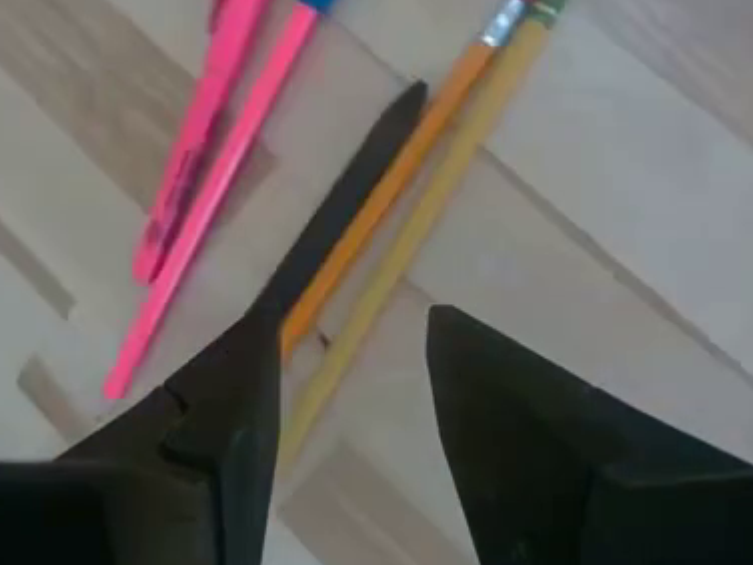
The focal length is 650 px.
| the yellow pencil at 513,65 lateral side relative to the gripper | right |
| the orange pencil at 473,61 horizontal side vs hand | right |
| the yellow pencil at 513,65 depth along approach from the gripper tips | 3.6 inches |
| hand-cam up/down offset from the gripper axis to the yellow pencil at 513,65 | up: 1.3 inches |
